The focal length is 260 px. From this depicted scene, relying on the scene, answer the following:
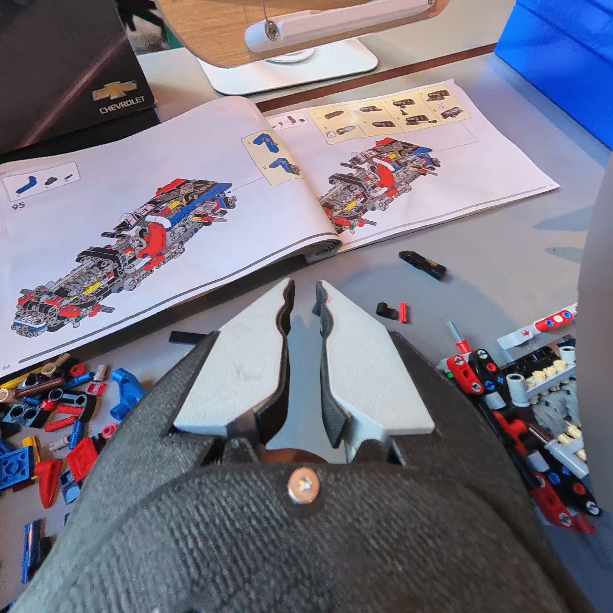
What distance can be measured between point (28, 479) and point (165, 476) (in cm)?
15.0

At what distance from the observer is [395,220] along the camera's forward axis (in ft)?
0.737

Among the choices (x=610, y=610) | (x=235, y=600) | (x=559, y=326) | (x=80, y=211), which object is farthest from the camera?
(x=80, y=211)

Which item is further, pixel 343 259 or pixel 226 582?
pixel 343 259

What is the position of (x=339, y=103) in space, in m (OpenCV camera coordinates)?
(0.039, -0.236, 0.299)

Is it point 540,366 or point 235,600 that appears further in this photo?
point 540,366

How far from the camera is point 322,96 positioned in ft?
1.023

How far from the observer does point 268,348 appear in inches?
3.43

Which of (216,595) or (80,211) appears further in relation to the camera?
(80,211)

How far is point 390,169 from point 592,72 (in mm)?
265

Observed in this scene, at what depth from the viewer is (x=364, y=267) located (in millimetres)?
210

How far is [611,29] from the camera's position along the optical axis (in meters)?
0.262

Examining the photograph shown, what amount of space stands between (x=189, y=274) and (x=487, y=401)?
200 millimetres

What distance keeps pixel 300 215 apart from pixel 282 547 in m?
0.186

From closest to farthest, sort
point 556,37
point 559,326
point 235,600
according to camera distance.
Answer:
point 235,600 < point 559,326 < point 556,37

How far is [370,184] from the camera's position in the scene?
0.796ft

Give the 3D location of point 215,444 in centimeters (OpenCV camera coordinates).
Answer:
(-2.2, 3.3, 6.1)

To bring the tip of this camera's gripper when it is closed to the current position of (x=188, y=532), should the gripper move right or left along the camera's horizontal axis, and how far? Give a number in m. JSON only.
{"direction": "left", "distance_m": 0.020}

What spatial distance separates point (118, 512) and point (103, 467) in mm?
12

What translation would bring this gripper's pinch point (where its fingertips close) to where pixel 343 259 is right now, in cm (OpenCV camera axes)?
(3.1, -2.4, 6.1)

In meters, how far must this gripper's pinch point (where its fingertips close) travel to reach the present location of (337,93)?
0.299

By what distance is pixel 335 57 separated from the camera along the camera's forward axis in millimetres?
345

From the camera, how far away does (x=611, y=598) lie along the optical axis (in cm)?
13.0

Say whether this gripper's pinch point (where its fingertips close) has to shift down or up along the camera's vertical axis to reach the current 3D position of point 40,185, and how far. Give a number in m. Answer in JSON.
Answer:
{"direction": "up", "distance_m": 0.088}

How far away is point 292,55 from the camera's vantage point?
1.095 ft

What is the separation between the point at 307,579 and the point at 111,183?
28.6cm

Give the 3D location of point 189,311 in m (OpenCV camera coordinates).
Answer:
(-0.085, 0.003, 0.186)
